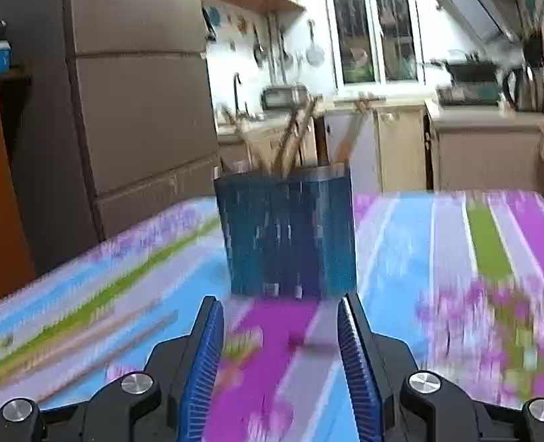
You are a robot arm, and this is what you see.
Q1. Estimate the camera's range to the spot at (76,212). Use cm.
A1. 98.7 cm.

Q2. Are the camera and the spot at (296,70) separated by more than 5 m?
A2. No.

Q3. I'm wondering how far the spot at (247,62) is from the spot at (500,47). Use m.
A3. 1.856 m.

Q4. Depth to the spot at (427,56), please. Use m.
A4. 3.069 m.

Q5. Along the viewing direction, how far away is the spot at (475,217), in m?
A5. 0.606 m.

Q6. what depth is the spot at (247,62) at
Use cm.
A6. 299.5 cm.

